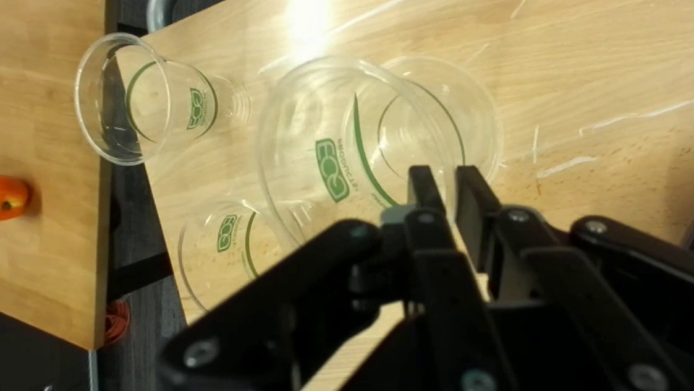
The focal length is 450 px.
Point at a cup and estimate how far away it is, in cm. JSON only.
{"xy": [152, 104], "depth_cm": 46.5}
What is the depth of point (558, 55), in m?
0.33
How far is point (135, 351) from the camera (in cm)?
179.1
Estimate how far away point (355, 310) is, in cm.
12.2
